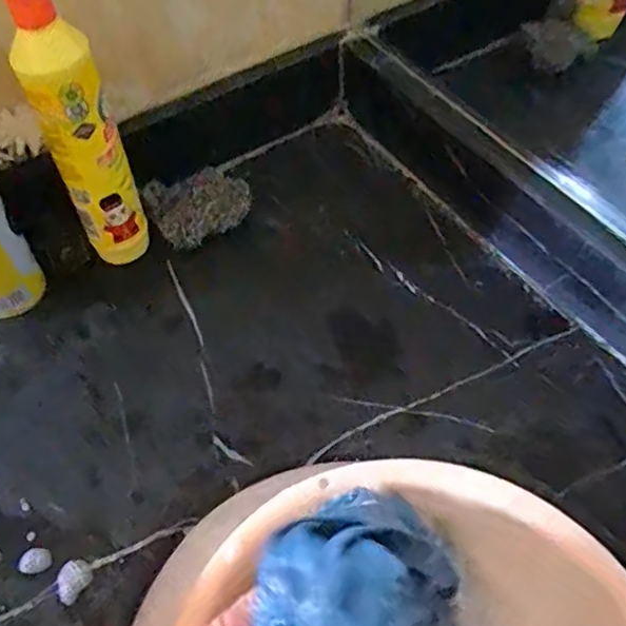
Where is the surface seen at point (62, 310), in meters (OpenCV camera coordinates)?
(-0.219, -0.002, 0.547)

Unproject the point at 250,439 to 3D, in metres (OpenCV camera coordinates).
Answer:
(-0.048, 0.096, 0.478)

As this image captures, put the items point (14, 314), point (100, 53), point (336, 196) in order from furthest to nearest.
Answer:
point (336, 196), point (14, 314), point (100, 53)

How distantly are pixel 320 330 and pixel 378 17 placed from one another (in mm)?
335

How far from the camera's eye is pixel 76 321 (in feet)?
1.778

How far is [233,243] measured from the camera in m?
0.582

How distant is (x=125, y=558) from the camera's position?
1.396 feet

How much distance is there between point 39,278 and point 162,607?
0.292m

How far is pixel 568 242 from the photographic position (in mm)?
504

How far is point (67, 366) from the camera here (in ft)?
1.711

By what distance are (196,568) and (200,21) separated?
44.1cm

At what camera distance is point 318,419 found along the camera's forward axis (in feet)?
1.587

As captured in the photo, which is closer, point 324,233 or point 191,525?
point 191,525

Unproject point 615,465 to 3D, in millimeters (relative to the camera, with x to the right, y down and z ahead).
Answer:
(211, 107, 461)

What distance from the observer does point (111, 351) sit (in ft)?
1.711

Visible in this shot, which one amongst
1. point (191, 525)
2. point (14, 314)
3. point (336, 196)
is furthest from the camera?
point (336, 196)

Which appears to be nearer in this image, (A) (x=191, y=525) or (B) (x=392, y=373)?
(A) (x=191, y=525)

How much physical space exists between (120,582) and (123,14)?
41.5cm

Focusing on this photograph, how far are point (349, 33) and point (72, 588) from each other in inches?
21.37

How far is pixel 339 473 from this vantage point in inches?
18.08

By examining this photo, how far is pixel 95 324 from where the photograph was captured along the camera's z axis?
53.9 cm

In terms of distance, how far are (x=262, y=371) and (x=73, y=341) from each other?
168 mm
